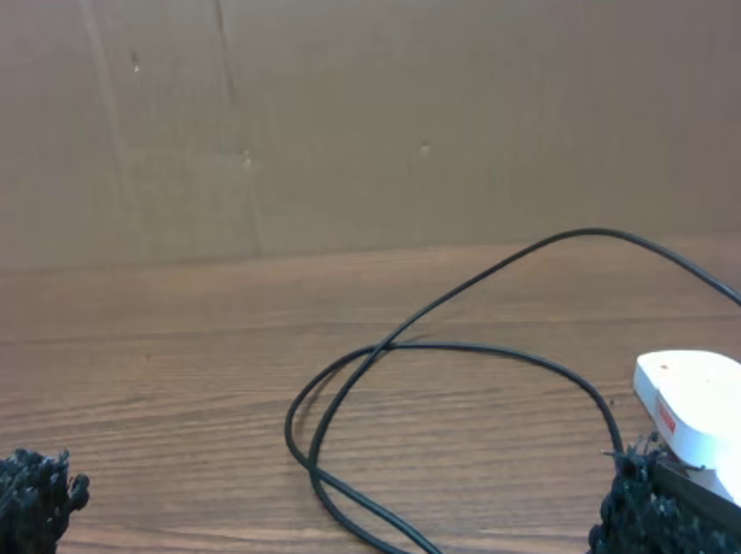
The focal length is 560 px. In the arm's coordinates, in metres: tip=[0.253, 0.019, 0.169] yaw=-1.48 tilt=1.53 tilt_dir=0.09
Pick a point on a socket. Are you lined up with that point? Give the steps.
Socket: at (736, 421)
Going straight down, the gripper lands: below the picture
Error right in the picture: about 0.179 m
Error up in the picture: about 0.140 m
Picture right, in the arm's axes = (cos(yaw), sin(yaw)) = (cos(-1.48), sin(-1.48)) = (0.091, -0.996)
Picture up, in the arm's axes = (-sin(yaw), cos(yaw)) = (0.996, 0.091)
Move = error right * picture right + error up * picture up = 0.179 * (0.091, -0.996) + 0.140 * (0.996, 0.091) = (0.156, -0.166) m
Target = tip + move = (0.253, 0.019) + (0.156, -0.166) = (0.409, -0.147) m
Distance to move = sqrt(0.156^2 + (-0.166)^2) = 0.228 m
Lined up (within 0.02 m)? 0.228 >= 0.02, so no
